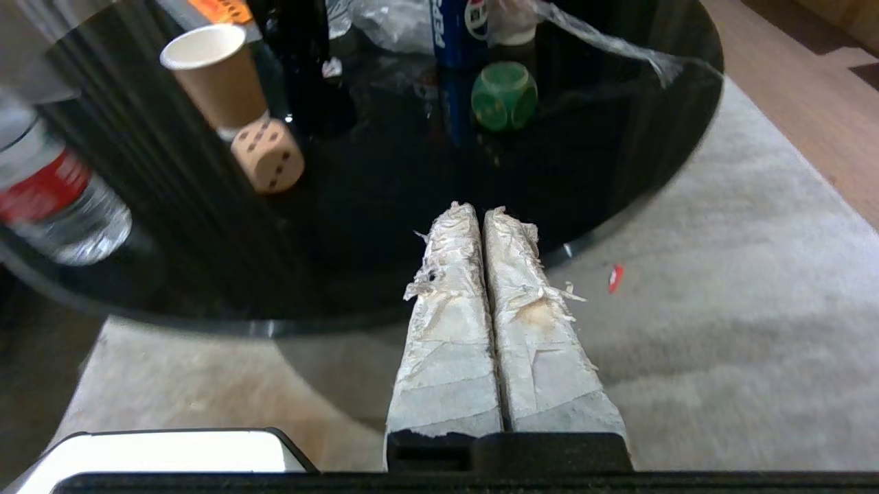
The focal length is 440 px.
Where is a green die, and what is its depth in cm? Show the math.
Location: (505, 86)
Edge pixels: (504, 62), (504, 130)
Span in pixels = 130 − 62 = 68 px
Physical span ≈ 6.6 cm
Distance = focal length × physical span / span in pixels = 440 × 6.6 / 68 = 42.7 cm
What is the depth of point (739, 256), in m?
0.834
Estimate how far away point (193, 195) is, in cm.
43.1
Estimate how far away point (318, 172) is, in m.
0.436
